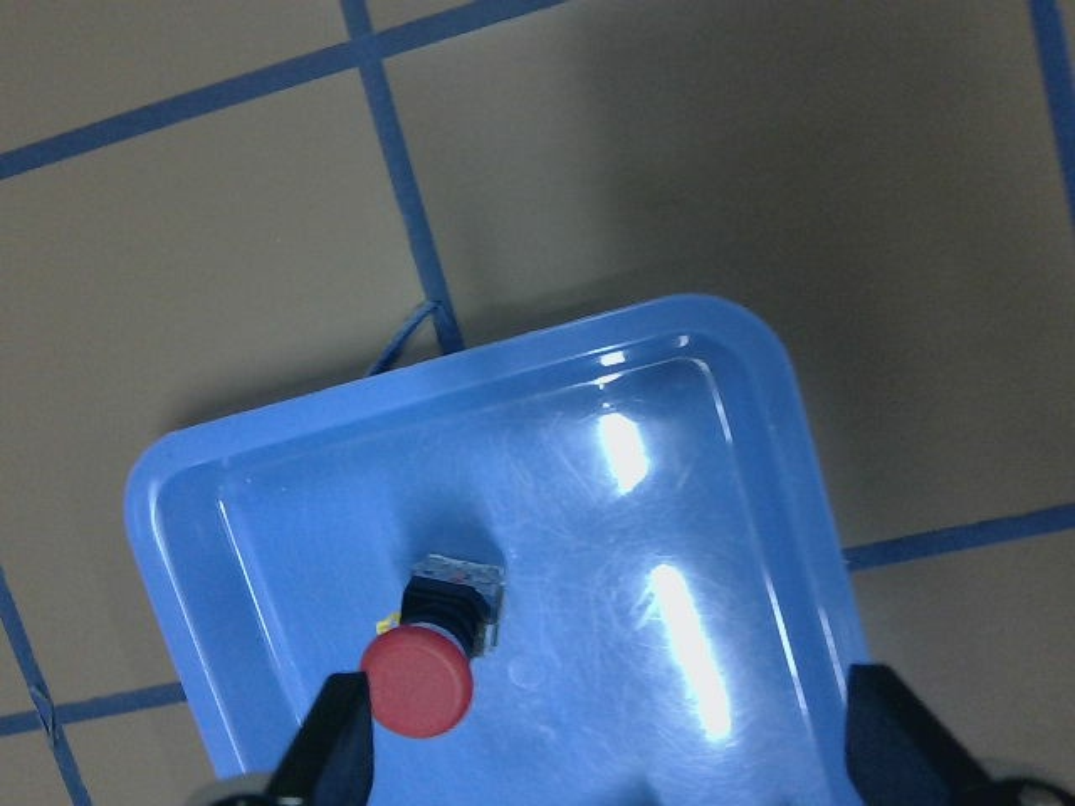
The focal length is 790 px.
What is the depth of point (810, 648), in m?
0.323
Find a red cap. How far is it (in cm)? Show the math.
Location: (420, 672)
Endpoints: (404, 625), (433, 734)
Span in pixels = √((433 - 404)² + (734 - 625)²) = 113 px
Physical span ≈ 3.8 cm
Distance from the camera = focal length · physical span / span in pixels = 790 · 3.8 / 113 = 26.6 cm
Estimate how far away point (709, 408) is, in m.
0.323
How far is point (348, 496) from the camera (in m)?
0.351
